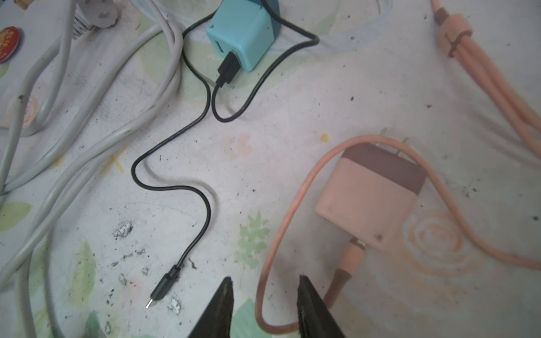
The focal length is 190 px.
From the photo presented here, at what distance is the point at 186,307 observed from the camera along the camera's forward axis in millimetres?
130

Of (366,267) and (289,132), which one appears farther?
(289,132)

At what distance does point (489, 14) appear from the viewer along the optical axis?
0.422 ft

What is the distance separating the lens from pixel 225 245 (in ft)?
0.437

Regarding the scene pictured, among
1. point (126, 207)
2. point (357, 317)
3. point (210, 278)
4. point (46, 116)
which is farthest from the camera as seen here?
point (46, 116)

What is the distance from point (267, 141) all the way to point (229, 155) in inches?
1.24

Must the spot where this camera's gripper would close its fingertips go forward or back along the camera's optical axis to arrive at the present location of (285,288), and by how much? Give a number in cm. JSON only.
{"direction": "forward", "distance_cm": 2.6}

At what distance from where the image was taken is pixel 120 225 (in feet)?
0.501

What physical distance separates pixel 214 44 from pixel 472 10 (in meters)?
0.186

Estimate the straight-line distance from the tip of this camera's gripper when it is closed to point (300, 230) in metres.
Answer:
0.044

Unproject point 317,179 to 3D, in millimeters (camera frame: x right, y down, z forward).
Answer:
(35, 1, 130)

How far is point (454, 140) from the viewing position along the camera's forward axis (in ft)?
0.387

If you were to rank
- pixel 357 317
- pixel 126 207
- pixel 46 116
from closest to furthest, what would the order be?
pixel 357 317 < pixel 126 207 < pixel 46 116

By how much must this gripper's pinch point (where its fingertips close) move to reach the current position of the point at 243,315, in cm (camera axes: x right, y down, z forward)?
(-1.3, 3.2, 2.8)

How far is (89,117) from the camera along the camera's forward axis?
18.2cm

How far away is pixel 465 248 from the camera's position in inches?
4.20

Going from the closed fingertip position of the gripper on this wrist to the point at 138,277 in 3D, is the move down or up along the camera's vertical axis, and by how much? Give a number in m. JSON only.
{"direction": "down", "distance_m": 0.018}

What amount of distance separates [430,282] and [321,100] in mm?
125

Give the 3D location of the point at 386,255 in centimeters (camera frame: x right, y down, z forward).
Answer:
(7.3, 4.3, 11.4)

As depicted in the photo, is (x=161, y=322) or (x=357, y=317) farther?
(x=161, y=322)

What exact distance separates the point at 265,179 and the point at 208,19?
0.507 feet

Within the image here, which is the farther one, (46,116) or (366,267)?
(46,116)

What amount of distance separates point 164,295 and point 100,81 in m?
0.187

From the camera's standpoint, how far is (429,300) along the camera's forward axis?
105 millimetres

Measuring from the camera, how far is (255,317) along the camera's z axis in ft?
0.395

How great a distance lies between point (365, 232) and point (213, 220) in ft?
0.322

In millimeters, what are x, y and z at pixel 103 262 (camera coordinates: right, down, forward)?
(-128, 61, 149)
